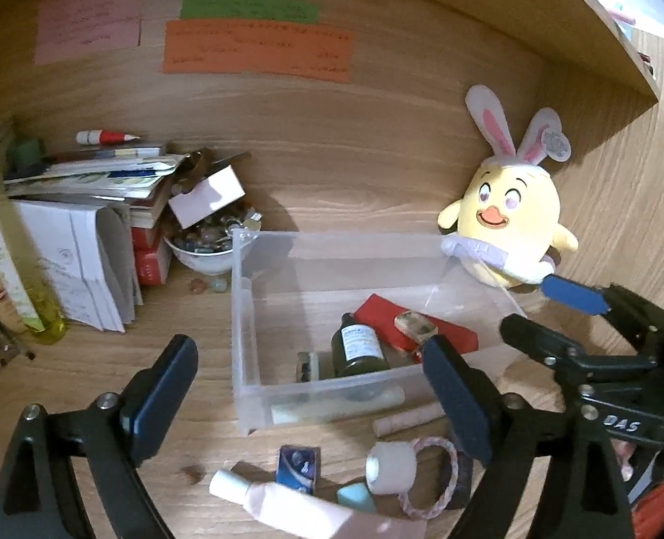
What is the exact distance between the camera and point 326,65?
0.281 m

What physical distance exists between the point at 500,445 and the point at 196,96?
14.22 inches

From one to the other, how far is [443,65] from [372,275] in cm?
28.5

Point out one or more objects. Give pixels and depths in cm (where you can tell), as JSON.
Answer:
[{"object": "blue box", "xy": [298, 464], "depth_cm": 18.2}, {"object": "pink tube", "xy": [301, 509], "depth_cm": 14.6}, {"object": "small brown charm", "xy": [415, 324], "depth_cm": 28.4}, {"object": "red packet", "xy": [449, 334]}, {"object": "yellow spray bottle", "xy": [10, 252]}, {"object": "white roll", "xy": [391, 469], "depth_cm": 16.5}]

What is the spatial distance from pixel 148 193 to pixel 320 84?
0.728 feet

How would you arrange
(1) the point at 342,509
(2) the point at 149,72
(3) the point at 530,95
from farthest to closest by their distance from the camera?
(3) the point at 530,95 > (2) the point at 149,72 > (1) the point at 342,509

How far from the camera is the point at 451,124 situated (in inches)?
14.25

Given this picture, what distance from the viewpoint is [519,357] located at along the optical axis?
0.303 meters

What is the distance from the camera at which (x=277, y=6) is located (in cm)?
22.2

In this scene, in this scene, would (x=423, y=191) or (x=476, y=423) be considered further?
(x=423, y=191)

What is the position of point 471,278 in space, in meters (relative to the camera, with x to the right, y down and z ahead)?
(0.159, 0.012, 0.322)

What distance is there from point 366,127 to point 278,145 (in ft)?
0.359

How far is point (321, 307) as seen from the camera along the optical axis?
31.9cm

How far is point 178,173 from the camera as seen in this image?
259mm

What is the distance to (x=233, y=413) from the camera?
0.688ft

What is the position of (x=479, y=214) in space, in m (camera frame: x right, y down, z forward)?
(0.196, -0.070, 0.364)

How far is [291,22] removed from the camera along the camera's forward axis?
0.238 m

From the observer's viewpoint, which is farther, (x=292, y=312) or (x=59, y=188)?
(x=292, y=312)
